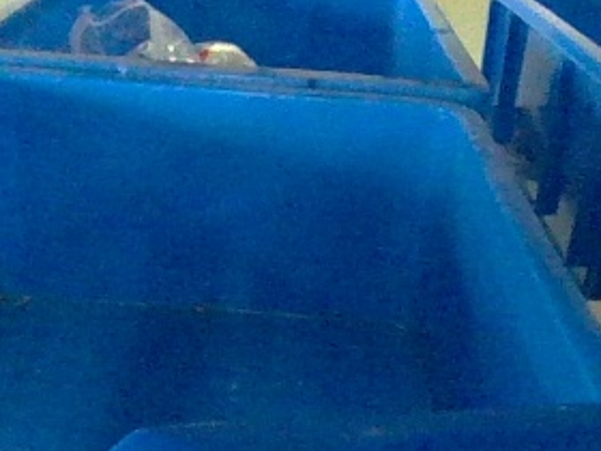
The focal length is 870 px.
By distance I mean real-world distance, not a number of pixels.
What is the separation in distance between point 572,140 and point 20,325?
42.7 centimetres

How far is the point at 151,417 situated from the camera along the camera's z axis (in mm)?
485

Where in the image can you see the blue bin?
[226, 217]

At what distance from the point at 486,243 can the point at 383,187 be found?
0.14 metres

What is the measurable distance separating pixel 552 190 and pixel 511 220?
1.169 ft

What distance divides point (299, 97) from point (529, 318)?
241mm

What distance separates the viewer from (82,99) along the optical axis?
533mm

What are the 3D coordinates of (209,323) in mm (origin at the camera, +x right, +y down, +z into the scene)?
(-60, 65, 569)

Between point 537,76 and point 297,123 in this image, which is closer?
point 297,123

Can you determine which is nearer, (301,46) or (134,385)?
(134,385)

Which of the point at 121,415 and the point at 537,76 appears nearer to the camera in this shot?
the point at 121,415

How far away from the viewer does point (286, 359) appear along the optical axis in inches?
21.25

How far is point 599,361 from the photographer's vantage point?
282 mm

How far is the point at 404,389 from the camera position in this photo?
0.52 metres

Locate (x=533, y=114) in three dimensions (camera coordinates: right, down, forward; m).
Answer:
(0.209, -0.098, 0.786)

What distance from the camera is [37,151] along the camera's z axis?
21.45 inches

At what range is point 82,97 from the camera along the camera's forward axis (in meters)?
0.53

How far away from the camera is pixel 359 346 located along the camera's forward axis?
1.819 feet
